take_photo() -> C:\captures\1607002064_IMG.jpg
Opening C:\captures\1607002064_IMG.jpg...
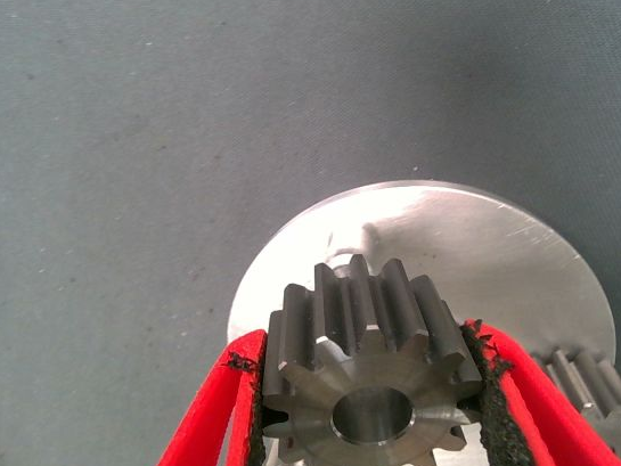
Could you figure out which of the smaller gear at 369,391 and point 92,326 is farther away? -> Point 92,326.
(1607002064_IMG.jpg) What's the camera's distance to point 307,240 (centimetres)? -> 14.0 cm.
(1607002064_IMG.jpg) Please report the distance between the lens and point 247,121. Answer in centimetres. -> 14.9 cm.
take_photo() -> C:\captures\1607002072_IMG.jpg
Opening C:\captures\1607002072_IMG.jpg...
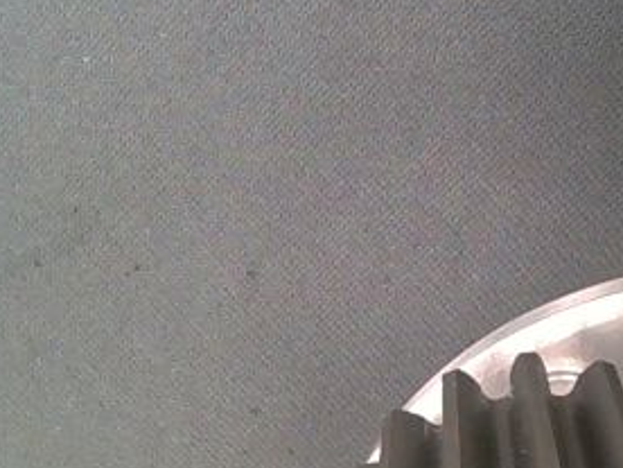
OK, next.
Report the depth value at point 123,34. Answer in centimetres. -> 14.7 cm.
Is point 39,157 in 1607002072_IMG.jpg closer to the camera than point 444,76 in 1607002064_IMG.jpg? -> No.
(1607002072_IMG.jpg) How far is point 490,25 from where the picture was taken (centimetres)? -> 12.9 cm.
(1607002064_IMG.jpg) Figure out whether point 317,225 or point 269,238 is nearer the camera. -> Point 317,225.
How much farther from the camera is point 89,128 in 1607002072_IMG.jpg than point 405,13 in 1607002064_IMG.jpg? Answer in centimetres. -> 2.4 cm.
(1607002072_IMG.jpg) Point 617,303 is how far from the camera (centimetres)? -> 12.1 cm.
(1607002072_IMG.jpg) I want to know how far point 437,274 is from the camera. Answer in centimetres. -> 13.9 cm.
